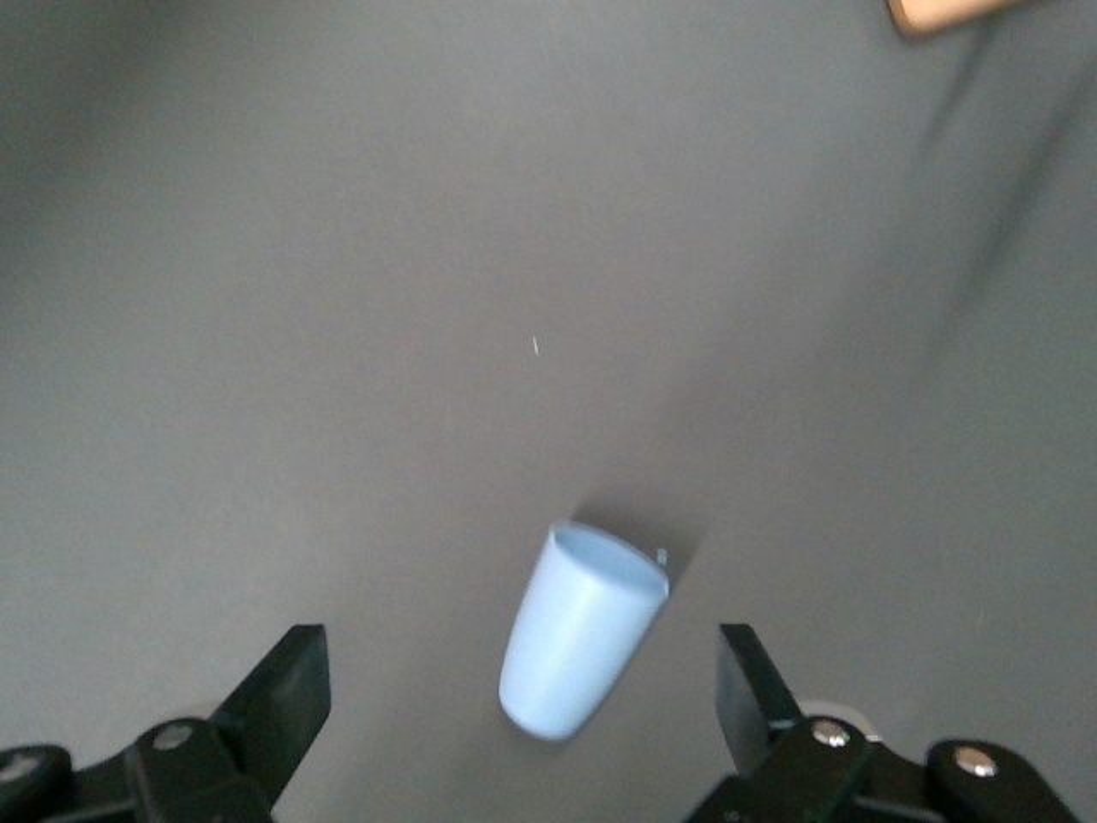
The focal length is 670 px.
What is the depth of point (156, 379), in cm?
42.4
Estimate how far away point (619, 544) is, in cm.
43.5
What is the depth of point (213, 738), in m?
0.11
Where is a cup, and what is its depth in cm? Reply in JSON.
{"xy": [595, 592], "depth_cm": 37.7}
